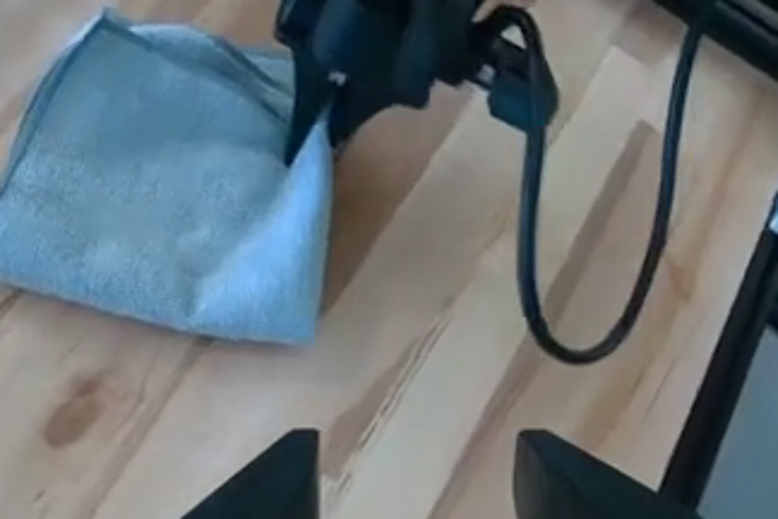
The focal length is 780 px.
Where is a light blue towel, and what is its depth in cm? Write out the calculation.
Location: (157, 222)
Edges: (17, 136), (326, 214)
Apparent size = sqrt((326 - 17)^2 + (214 - 136)^2) = 319 px
Physical size: about 15.1 cm
Depth = focal length * physical size / apparent size = 780 * 15.1 / 319 = 36.9 cm
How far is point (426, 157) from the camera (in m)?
0.413
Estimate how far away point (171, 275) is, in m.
0.354
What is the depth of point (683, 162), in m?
0.450
